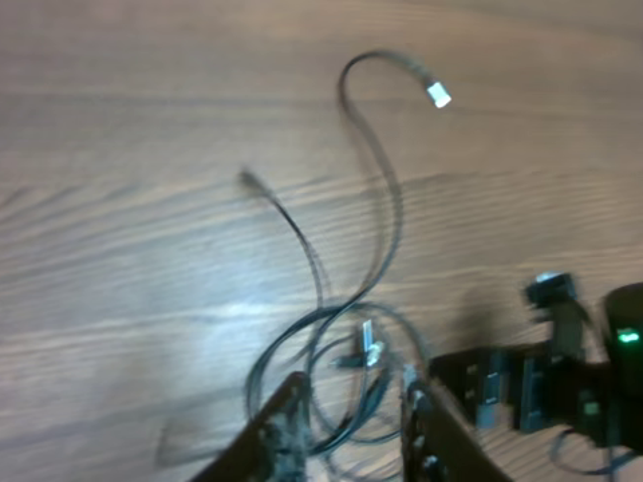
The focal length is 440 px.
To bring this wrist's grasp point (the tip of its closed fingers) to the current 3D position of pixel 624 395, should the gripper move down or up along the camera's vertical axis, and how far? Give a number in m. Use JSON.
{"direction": "down", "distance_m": 0.077}

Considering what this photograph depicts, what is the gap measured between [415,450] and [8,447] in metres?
0.372

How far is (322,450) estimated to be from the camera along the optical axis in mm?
392

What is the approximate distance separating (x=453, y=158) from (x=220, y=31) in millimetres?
302

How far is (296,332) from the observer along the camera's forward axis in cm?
41.5

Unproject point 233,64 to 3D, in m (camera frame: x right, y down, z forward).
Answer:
(-0.092, -0.187, 0.471)

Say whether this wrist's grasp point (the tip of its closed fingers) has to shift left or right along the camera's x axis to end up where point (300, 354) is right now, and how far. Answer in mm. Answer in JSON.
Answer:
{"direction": "left", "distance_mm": 27}

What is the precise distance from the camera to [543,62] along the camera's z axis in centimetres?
63.1

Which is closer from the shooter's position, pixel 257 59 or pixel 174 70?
pixel 174 70

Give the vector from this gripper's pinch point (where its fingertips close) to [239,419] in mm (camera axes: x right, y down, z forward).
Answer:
(-78, 120, 286)

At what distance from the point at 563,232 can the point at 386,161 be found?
266 millimetres

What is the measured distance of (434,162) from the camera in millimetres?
517

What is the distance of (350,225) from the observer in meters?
0.461

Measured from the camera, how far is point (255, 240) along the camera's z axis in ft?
1.403

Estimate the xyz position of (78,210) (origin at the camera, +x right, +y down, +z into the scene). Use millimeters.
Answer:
(-206, -26, 390)

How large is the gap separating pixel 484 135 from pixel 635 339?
354 millimetres

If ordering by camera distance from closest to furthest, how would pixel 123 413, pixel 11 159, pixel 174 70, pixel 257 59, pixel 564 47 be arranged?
pixel 123 413
pixel 11 159
pixel 174 70
pixel 257 59
pixel 564 47

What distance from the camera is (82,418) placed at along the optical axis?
0.350 metres

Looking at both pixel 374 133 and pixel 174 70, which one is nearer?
pixel 174 70

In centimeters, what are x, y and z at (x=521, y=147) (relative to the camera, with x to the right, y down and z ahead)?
(27.3, -12.7, 56.9)

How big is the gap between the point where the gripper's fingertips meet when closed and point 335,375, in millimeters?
334

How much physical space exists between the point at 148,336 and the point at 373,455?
23.0 centimetres

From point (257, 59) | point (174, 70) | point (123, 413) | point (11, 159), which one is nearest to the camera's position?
point (123, 413)

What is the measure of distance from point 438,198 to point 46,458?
17.09 inches

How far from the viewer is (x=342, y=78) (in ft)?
1.670

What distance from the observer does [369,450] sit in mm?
406

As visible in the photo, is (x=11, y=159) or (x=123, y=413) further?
(x=11, y=159)
